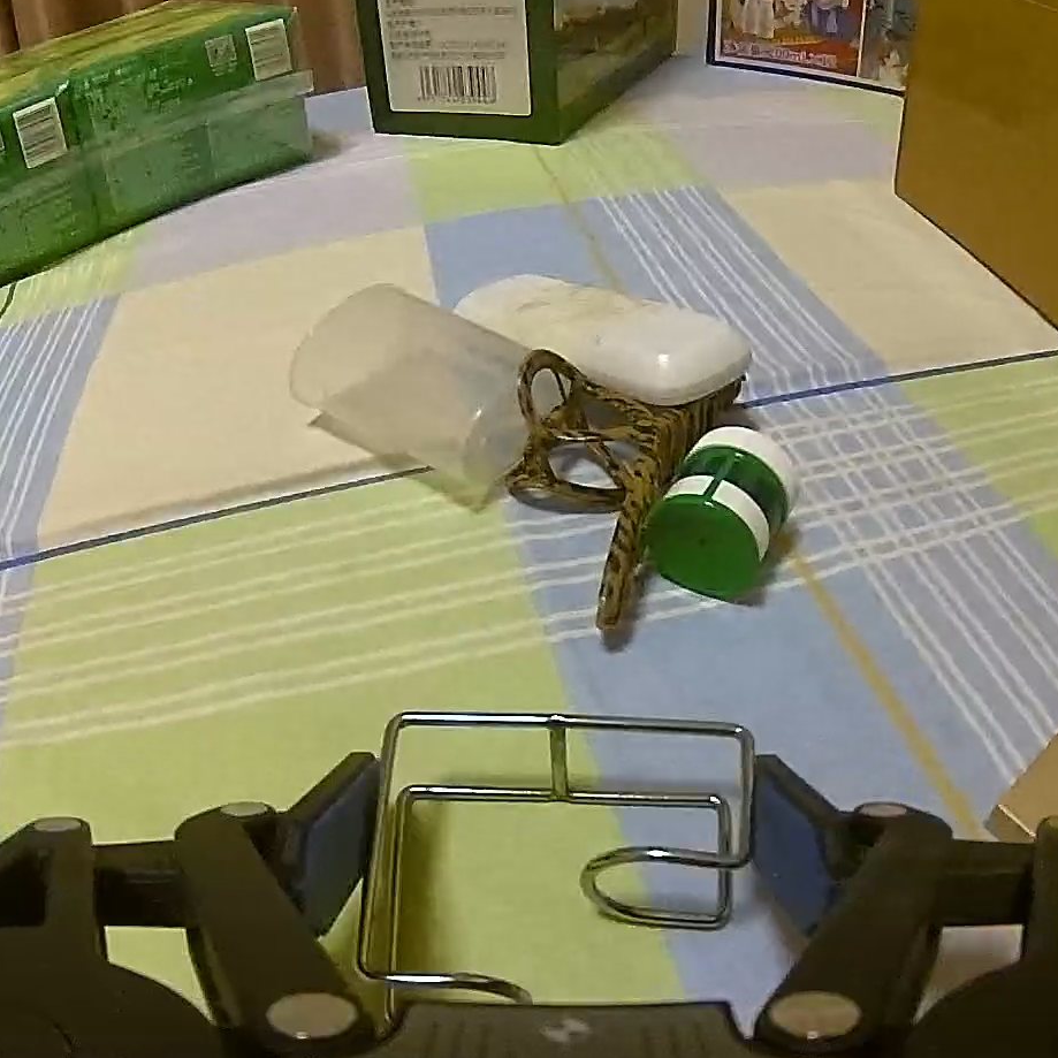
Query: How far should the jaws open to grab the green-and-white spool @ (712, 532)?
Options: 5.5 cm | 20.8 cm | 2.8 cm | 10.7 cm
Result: 2.8 cm
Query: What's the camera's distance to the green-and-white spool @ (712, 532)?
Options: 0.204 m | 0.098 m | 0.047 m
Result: 0.204 m
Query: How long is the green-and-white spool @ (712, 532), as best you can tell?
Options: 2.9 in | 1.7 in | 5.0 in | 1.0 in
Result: 1.7 in
